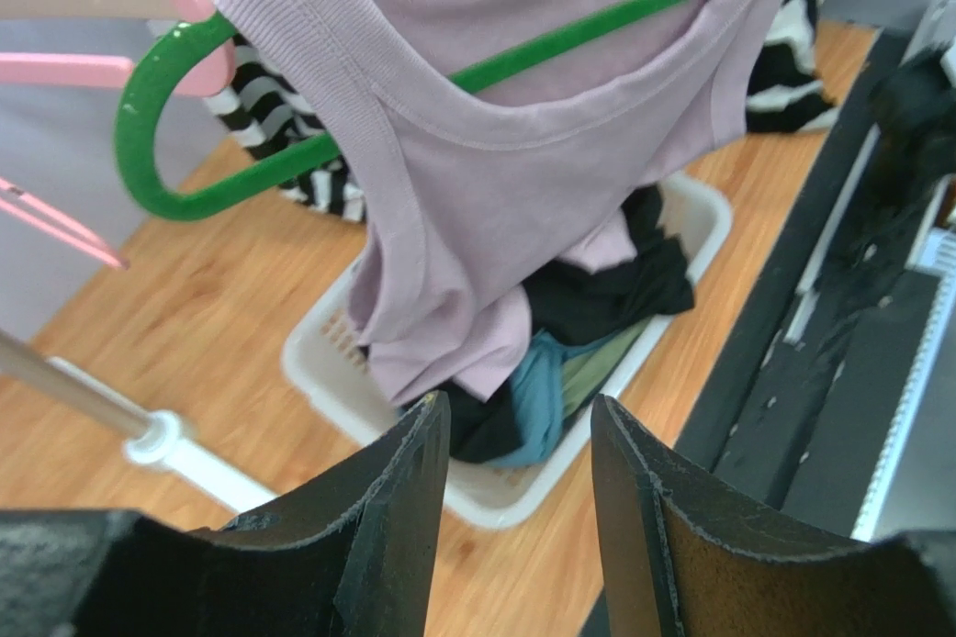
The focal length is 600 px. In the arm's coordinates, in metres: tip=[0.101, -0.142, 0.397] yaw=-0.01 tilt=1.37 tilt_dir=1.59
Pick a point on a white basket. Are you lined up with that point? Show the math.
White basket: pixel (491, 497)
Where the gripper would land if lowered straight down: (588, 580)
Error right in the picture ~ -0.067 m
Error up in the picture ~ 0.050 m
Picture right, in the arm's axes = (cos(yaw), sin(yaw)) = (cos(-0.01), sin(-0.01)) = (1.000, -0.010)
Picture up, in the arm's axes = (-sin(yaw), cos(yaw)) = (0.010, 1.000)
Move = error right * picture right + error up * picture up = -0.067 * (1.000, -0.010) + 0.050 * (0.010, 1.000) = (-0.067, 0.051) m
Target = tip + move = (0.101, -0.142) + (-0.067, 0.051) = (0.034, -0.091) m
Length of the move = sqrt((-0.067)**2 + 0.051**2) = 0.084 m
Lined up (within 0.02 m)? 0.084 >= 0.02, so no
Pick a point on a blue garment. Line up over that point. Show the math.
Blue garment: pixel (536, 379)
Where the gripper would land if lowered straight down: (588, 580)
Error right in the picture ~ -0.030 m
Error up in the picture ~ 0.139 m
Picture right, in the arm's axes = (cos(yaw), sin(yaw)) = (cos(-0.01), sin(-0.01)) = (1.000, -0.010)
Picture up, in the arm's axes = (-sin(yaw), cos(yaw)) = (0.010, 1.000)
Move = error right * picture right + error up * picture up = -0.030 * (1.000, -0.010) + 0.139 * (0.010, 1.000) = (-0.029, 0.139) m
Target = tip + move = (0.101, -0.142) + (-0.029, 0.139) = (0.072, -0.003) m
Length of the move = sqrt((-0.029)**2 + 0.139**2) = 0.142 m
Lined up to begin with (within 0.02 m)? 0.142 >= 0.02, so no
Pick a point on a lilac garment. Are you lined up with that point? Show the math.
Lilac garment: pixel (500, 171)
Where the gripper would land if lowered straight down: (588, 580)
Error right in the picture ~ -0.026 m
Error up in the picture ~ 0.170 m
Picture right, in the arm's axes = (cos(yaw), sin(yaw)) = (cos(-0.01), sin(-0.01)) = (1.000, -0.010)
Picture up, in the arm's axes = (-sin(yaw), cos(yaw)) = (0.010, 1.000)
Move = error right * picture right + error up * picture up = -0.026 * (1.000, -0.010) + 0.170 * (0.010, 1.000) = (-0.024, 0.170) m
Target = tip + move = (0.101, -0.142) + (-0.024, 0.170) = (0.077, 0.028) m
Length of the move = sqrt((-0.024)**2 + 0.170**2) = 0.172 m
Lined up (within 0.02 m)? 0.172 >= 0.02, so no
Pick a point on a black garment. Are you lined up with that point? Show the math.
Black garment: pixel (585, 304)
Where the gripper would land if lowered straight down: (588, 580)
Error right in the picture ~ 0.011 m
Error up in the picture ~ 0.181 m
Picture right, in the arm's axes = (cos(yaw), sin(yaw)) = (cos(-0.01), sin(-0.01)) = (1.000, -0.010)
Picture up, in the arm's axes = (-sin(yaw), cos(yaw)) = (0.010, 1.000)
Move = error right * picture right + error up * picture up = 0.011 * (1.000, -0.010) + 0.181 * (0.010, 1.000) = (0.013, 0.181) m
Target = tip + move = (0.101, -0.142) + (0.013, 0.181) = (0.114, 0.039) m
Length of the move = sqrt(0.013**2 + 0.181**2) = 0.181 m
Lined up (within 0.02 m)? 0.181 >= 0.02, so no
